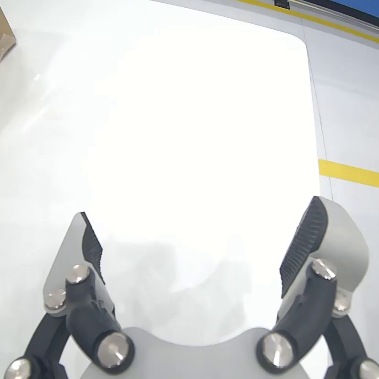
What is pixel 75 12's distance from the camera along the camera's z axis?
0.34m

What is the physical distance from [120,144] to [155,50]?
169 mm

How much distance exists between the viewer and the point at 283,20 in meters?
1.66

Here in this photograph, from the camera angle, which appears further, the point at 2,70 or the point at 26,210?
the point at 2,70

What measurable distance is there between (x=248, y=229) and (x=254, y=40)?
1.049 ft

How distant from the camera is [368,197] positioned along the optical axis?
100.0cm

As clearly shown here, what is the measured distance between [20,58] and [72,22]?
10.0 centimetres

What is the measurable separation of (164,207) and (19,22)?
1.234ft

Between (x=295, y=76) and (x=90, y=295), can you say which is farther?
(x=295, y=76)

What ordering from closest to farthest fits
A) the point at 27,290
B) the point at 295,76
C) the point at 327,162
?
the point at 27,290, the point at 295,76, the point at 327,162

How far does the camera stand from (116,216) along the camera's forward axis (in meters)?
0.21

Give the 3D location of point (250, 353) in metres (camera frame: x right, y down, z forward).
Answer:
(0.016, 0.043, 0.056)

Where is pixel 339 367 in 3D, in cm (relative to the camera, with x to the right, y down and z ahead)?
(5.0, 6.0, 6.7)

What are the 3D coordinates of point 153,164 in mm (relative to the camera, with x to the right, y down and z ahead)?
(-39, -24, 239)

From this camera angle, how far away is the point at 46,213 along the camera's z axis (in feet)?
0.69

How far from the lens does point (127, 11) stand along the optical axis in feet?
1.17

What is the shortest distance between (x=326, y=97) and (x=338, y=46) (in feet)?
2.27

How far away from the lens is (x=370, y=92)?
1.37 m

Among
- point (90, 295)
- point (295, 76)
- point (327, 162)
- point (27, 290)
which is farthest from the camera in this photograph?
point (327, 162)

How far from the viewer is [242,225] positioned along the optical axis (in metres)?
0.21

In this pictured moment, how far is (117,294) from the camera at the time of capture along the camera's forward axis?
0.603 feet

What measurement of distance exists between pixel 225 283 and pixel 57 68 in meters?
0.33

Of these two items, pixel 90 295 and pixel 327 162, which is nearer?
pixel 90 295
